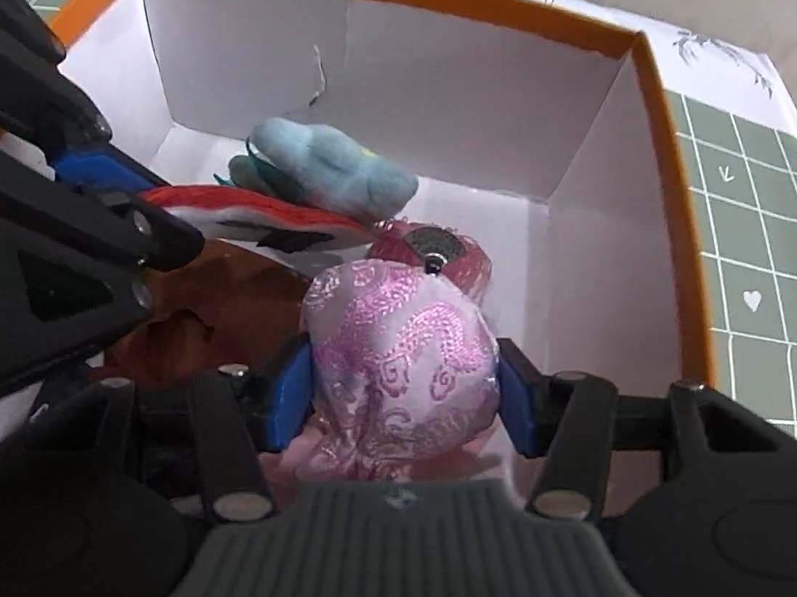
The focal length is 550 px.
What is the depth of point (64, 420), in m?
0.074
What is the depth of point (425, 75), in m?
0.219
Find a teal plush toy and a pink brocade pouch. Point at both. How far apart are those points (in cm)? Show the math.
Teal plush toy: at (313, 165), depth ≈ 15.8 cm
Pink brocade pouch: at (402, 348), depth ≈ 12.9 cm
Gap in the image plane ≈ 5.4 cm
Depth gap = 15.8 - 12.9 = 2.9 cm
Straight-line distance = √(gap in the image plane² + depth gap²) = √(5.4² + 2.9²) = 6.1 cm
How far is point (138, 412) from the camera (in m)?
0.083
